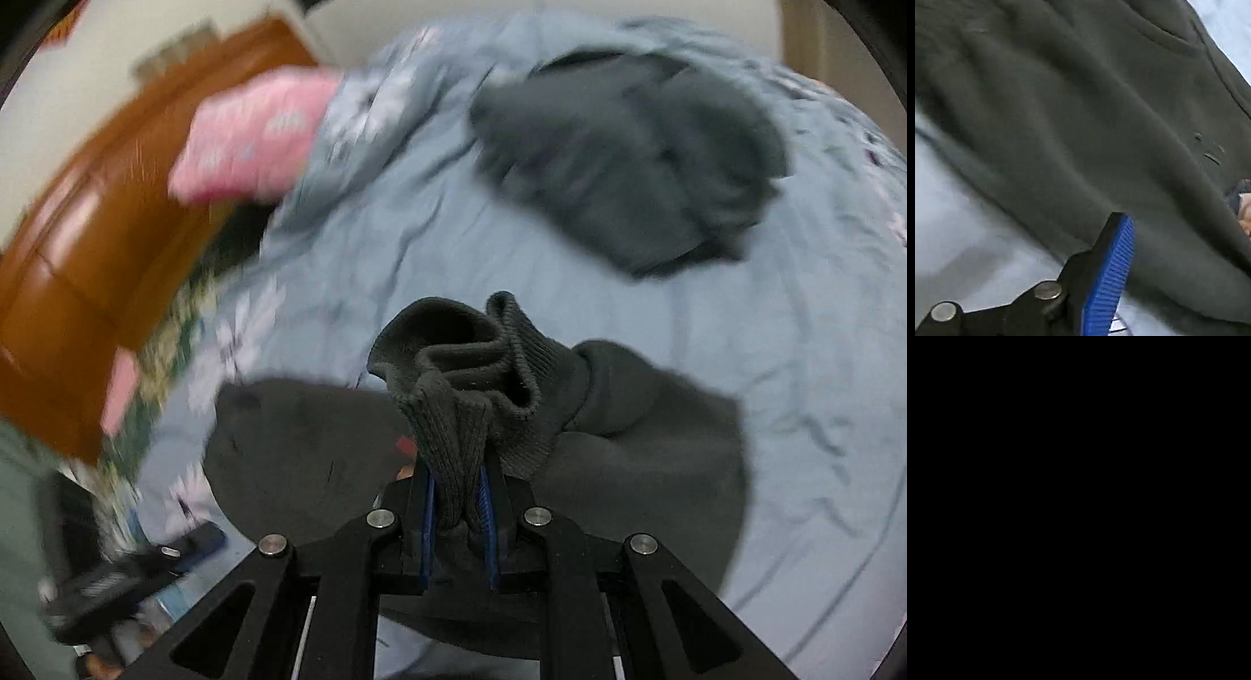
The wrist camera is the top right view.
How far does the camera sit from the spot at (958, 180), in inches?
Roughly 7.7 in.
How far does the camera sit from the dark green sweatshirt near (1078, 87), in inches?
Roughly 7.2 in.
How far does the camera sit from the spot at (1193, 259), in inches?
Roughly 8.0 in.
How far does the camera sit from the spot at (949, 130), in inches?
Roughly 7.2 in.
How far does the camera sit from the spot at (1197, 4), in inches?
Roughly 11.1 in.
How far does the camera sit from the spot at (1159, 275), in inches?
Roughly 7.8 in.
